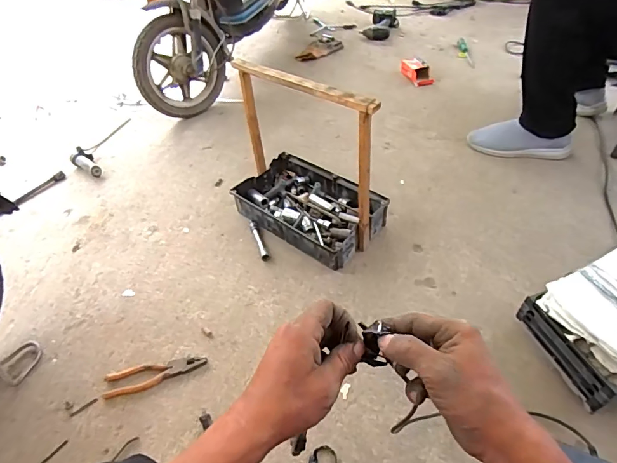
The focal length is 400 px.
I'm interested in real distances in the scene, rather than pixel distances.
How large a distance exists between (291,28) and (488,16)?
84.8 centimetres

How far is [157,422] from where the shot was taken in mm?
702

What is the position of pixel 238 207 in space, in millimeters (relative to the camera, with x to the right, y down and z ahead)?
(-178, -62, 1034)

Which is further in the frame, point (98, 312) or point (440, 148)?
point (440, 148)

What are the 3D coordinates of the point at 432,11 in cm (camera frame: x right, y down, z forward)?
(54.9, -97.6, 179.6)

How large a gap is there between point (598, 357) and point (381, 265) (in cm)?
41.8

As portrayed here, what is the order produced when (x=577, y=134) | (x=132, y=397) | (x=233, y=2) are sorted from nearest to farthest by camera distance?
(x=132, y=397)
(x=577, y=134)
(x=233, y=2)

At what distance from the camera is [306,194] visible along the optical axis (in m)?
1.024

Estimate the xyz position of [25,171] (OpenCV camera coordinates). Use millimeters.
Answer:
(-872, -186, 1239)

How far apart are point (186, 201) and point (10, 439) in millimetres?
624

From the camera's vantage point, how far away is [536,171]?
1075mm

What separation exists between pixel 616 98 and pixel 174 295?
4.457 feet

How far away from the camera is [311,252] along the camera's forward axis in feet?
2.976

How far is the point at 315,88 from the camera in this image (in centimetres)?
75.9

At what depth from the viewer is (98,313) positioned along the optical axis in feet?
2.824

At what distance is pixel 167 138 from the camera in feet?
4.219

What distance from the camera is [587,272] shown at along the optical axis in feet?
2.315

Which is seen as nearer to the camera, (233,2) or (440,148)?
(440,148)

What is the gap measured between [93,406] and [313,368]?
583 millimetres

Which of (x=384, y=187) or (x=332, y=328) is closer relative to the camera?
(x=332, y=328)

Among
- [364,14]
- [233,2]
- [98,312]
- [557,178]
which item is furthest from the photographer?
[364,14]

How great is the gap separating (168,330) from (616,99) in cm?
139.0

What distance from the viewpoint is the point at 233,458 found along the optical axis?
0.978ft
